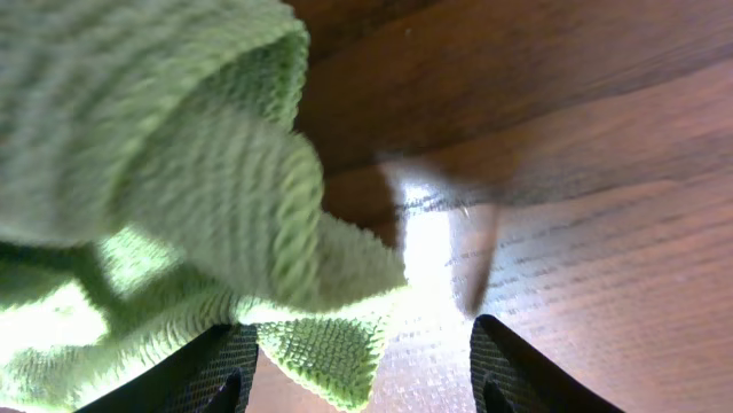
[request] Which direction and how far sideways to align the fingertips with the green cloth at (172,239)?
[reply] 3.2 cm to the left.
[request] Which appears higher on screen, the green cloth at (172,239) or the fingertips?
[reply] The green cloth at (172,239).
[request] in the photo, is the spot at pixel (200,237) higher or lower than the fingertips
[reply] Higher.
